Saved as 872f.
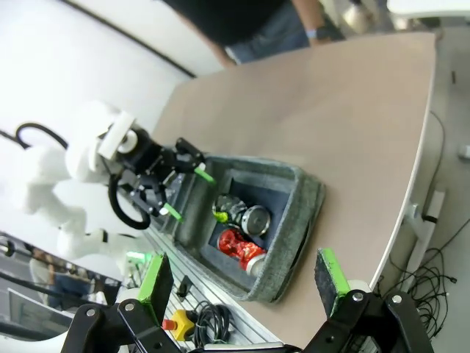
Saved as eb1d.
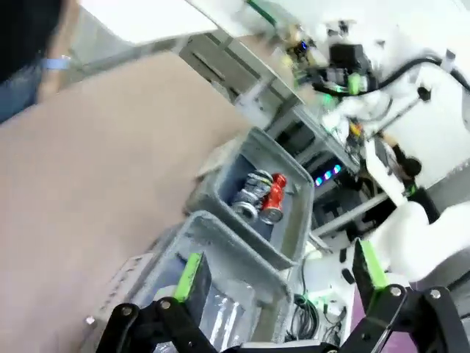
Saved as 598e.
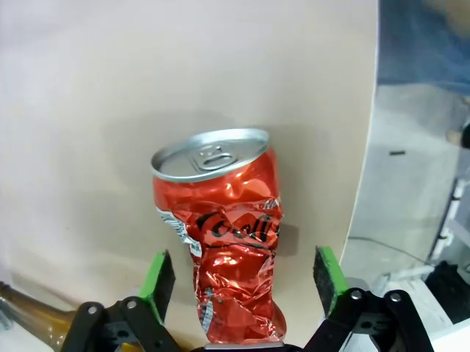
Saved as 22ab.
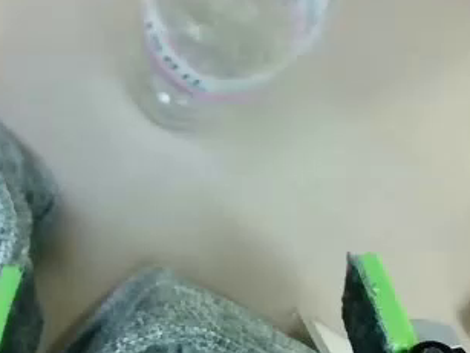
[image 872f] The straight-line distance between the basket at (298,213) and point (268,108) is 13 in.
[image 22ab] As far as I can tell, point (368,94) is 11 in from the camera.
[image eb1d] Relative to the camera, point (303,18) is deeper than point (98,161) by 80 in.
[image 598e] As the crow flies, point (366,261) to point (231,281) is 46 in.
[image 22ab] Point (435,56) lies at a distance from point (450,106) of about 1 in.
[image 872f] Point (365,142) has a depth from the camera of 16 in.
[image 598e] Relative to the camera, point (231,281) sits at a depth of 4 in.
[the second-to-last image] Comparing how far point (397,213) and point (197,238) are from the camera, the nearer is point (197,238).
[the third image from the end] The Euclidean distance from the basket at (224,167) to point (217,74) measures 93 in.
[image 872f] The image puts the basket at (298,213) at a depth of 15 in.
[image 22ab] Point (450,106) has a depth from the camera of 12 in.
